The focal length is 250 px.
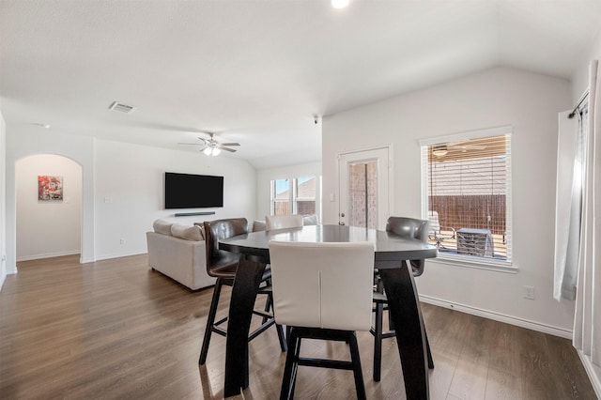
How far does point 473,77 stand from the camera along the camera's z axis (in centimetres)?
262

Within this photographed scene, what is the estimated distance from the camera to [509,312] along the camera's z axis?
2.42 meters

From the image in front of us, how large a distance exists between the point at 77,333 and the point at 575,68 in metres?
4.78

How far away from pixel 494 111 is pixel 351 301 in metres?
2.58

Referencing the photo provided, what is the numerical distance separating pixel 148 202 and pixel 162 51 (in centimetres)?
458

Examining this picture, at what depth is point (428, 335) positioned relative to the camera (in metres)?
2.21

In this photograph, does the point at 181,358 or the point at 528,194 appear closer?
the point at 181,358

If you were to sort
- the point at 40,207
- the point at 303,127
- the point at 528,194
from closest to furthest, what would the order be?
the point at 528,194 < the point at 303,127 < the point at 40,207

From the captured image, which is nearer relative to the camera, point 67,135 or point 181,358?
point 181,358

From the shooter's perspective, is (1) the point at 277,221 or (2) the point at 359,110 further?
(2) the point at 359,110

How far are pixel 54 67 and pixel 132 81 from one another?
23.7 inches

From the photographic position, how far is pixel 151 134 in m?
4.82

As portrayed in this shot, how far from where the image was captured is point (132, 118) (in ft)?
12.7

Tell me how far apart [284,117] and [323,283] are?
3.29 meters

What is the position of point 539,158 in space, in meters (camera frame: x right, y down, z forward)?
(2.21, -0.39, 2.29)

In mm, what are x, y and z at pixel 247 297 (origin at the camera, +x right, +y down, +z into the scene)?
(-322, 590, 1507)

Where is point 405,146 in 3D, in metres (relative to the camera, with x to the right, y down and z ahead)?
(1.30, -0.67, 3.09)

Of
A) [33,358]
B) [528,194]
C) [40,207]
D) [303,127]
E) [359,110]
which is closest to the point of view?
[33,358]

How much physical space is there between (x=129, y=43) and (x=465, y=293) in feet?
12.9

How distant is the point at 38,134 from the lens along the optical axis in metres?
4.37

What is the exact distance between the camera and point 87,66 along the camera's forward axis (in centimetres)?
232

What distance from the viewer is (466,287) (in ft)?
8.70

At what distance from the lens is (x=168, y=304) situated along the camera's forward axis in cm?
289
